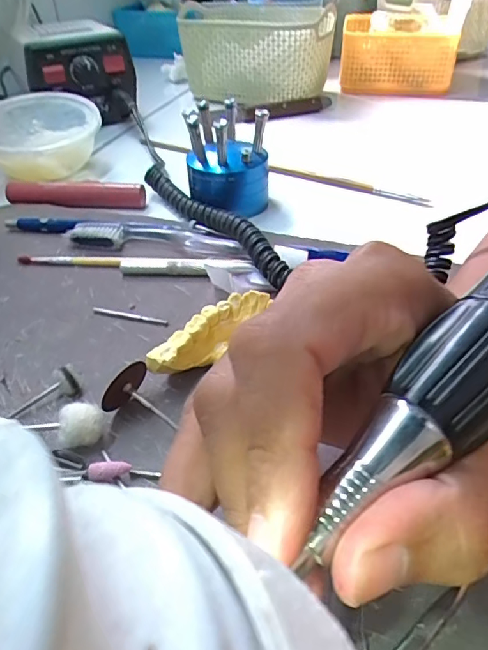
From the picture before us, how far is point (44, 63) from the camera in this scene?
1.565ft

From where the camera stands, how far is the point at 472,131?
1.981 ft

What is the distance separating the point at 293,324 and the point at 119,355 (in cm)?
16.5

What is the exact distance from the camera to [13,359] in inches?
9.85

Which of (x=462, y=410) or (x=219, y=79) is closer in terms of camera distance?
(x=462, y=410)

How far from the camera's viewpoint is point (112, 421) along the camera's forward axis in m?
0.218

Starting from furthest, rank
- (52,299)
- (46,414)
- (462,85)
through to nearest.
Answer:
(462,85), (52,299), (46,414)

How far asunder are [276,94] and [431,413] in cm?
52.5

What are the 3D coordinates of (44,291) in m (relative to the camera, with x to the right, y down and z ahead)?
(-0.117, -0.020, 0.297)

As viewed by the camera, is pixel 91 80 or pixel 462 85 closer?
pixel 91 80

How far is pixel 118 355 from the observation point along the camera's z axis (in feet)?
0.827

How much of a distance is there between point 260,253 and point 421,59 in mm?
405

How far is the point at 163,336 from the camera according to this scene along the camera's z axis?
263 mm

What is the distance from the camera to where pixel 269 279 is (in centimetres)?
28.0

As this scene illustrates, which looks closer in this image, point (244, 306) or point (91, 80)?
point (244, 306)

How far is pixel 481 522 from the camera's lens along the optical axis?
3.93 inches

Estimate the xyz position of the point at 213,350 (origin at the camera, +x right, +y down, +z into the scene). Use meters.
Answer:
(-0.015, 0.012, 0.240)

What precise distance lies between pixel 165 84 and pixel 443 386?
2.217 feet

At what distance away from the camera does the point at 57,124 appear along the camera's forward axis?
413 millimetres

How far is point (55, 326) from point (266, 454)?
0.667ft

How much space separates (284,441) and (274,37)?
0.507 m

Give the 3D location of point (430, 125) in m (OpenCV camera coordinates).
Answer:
(0.217, -0.232, 0.591)

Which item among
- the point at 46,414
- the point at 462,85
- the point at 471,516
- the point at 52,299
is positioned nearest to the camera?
the point at 471,516
